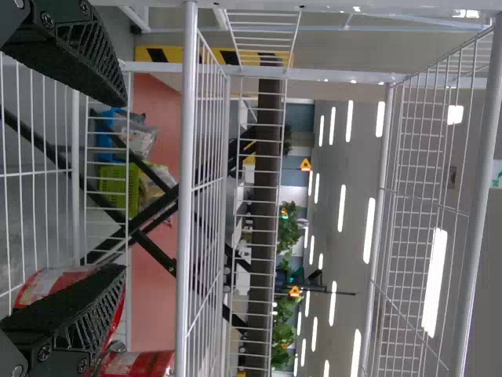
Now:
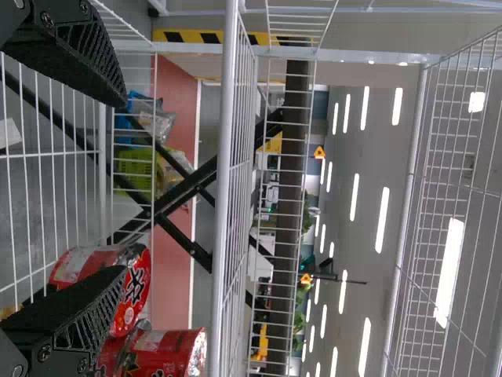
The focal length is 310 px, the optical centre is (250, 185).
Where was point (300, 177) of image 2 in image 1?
[275, 193]
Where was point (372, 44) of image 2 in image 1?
[350, 60]
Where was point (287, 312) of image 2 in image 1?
[265, 329]
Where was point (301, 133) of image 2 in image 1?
[274, 150]
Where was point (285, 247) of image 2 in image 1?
[261, 263]
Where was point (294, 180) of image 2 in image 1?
[269, 196]
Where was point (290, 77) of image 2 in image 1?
[262, 95]
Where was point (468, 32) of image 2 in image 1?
[441, 49]
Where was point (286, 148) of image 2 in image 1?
[260, 165]
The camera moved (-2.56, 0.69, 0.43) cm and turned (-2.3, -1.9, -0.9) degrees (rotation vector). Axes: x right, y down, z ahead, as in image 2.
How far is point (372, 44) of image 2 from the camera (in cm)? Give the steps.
Same point in image 1: (350, 60)
Lens distortion: small
With the camera's turn undone = (350, 60) rotated by (2.3, 1.9, 0.9) degrees = (365, 45)
Shift in x = 365 − 372 = -7 px, too small to triangulate
Depth ≈ 140.9 cm
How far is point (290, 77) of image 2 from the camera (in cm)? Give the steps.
Same point in image 1: (262, 95)
Lens distortion: small
With the camera's turn undone = (262, 95) rotated by (2.3, 1.9, 0.9) degrees = (274, 81)
Shift in x = 274 − 290 = -16 px
Pixels from centre = 274 − 250 = 24 px
Depth = (focal length × move right − pixels from centre × move ahead) ÷ shift = (310 × (-2.56) − 24 × 0.43) ÷ (-16) = (-793.6 − 10.32) ÷ (-16) = -803.92 ÷ (-16) = 50.2 cm
